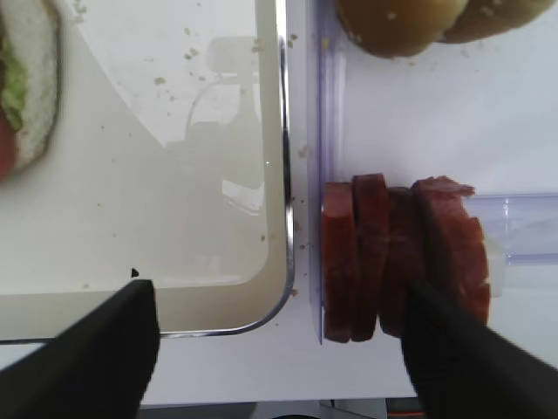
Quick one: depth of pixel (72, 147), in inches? 7.2
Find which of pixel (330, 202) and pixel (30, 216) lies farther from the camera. pixel (30, 216)
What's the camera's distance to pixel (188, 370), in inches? 8.7
